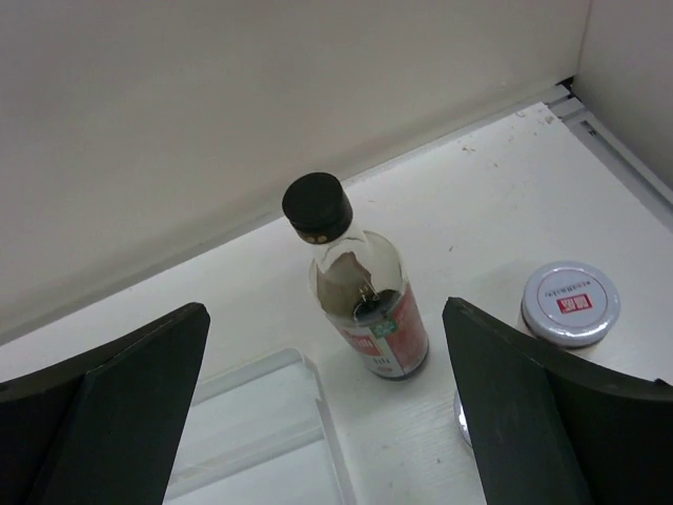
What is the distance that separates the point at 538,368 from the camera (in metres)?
0.08

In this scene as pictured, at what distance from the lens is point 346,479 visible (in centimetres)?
35.8

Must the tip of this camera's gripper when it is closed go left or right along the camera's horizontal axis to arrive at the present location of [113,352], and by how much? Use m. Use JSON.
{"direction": "left", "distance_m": 0.048}

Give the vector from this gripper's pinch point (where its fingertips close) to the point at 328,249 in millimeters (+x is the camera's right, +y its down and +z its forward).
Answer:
(0, -23, 66)

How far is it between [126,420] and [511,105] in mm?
551

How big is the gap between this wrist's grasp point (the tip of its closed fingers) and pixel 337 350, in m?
0.28

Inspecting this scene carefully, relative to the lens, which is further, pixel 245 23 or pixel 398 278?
pixel 245 23

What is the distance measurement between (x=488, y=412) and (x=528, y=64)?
0.50 metres

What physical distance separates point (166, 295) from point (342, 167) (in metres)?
0.28

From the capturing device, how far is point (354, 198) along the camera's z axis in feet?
1.69

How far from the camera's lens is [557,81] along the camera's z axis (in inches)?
20.52

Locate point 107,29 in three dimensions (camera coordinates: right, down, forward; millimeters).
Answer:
(-190, -187, 337)

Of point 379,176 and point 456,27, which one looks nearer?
point 456,27

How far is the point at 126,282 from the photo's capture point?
565 mm

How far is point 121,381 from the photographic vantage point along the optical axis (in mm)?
91

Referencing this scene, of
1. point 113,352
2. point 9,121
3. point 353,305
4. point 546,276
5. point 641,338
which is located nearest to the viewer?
point 113,352

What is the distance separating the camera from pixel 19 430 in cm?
6.3

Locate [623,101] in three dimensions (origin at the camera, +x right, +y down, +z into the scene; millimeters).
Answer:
(327, -177, 469)

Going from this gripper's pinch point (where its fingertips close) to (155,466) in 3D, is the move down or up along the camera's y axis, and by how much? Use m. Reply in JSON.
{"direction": "down", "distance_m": 0.036}

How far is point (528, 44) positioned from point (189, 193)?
1.409 feet

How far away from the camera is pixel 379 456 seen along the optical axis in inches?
14.25

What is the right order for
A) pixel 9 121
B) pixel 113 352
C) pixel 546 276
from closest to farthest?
pixel 113 352 < pixel 546 276 < pixel 9 121

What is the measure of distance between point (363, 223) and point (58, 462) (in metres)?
0.43

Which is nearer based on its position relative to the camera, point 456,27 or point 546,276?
point 546,276

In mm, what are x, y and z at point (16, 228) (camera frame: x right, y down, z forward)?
(-369, -31, 468)

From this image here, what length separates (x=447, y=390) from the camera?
0.37 meters

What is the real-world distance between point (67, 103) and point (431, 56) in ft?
1.19
